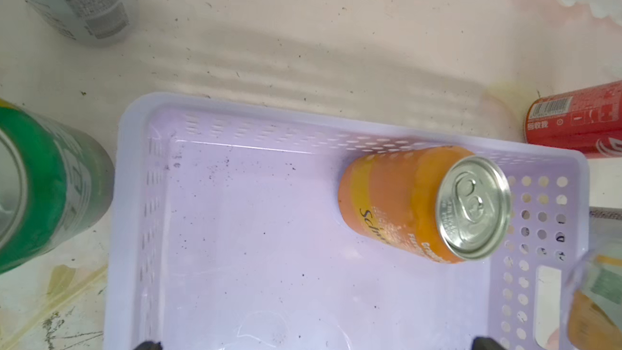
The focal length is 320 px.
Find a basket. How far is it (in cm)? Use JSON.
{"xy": [314, 330], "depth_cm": 26.4}
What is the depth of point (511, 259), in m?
0.312
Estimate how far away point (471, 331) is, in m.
0.323
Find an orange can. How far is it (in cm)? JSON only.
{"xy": [429, 201], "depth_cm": 16.9}
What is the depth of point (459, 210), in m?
0.172
